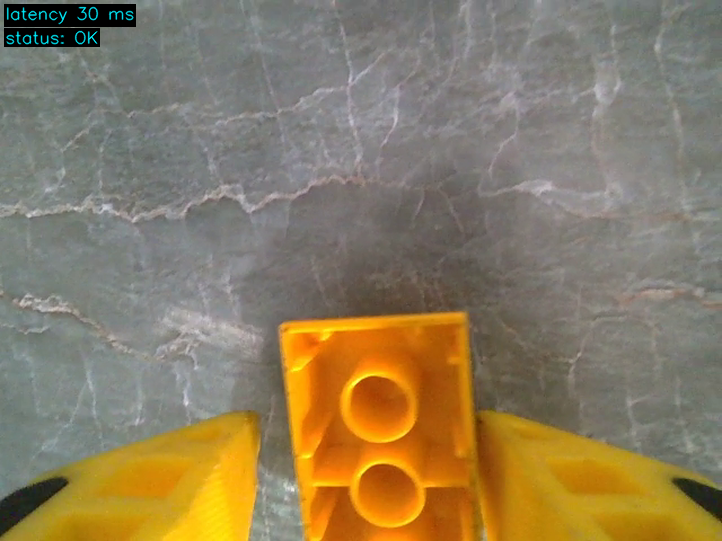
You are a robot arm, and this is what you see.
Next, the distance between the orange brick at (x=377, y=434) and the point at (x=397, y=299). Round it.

1 inch

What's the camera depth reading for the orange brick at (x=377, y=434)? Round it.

The depth is 3 inches.

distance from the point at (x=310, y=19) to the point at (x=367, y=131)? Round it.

Just about 1 inch.

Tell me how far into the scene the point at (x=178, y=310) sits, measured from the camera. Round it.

About 4 inches.

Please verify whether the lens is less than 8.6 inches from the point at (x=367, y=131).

Yes

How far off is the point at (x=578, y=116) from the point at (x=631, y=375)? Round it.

My estimate is 2 inches.

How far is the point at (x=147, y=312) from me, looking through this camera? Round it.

Close to 4 inches.

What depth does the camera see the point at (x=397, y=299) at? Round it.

The camera is 4 inches from the point at (x=397, y=299).

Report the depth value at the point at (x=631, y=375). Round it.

3 inches or so.

